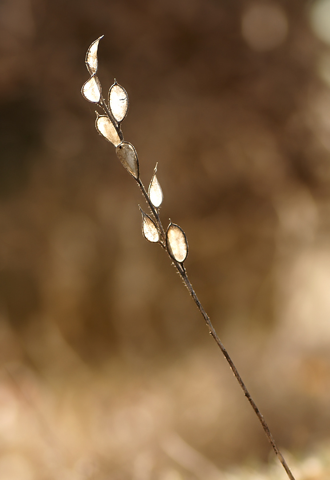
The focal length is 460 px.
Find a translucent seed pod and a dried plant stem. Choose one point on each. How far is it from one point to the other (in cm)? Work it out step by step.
Translucent seed pod: at (155, 191), depth ≈ 8.6 cm
Dried plant stem: at (155, 225), depth ≈ 8.6 cm
Gap across the image ≈ 0.6 cm
Depth gap = 8.6 − 8.6 = 0.0 cm
Distance = √(gap across the image² + depth gap²) = √(0.6² + 0.0²) = 0.6 cm
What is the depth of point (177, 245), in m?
0.084
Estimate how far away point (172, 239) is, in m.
0.084
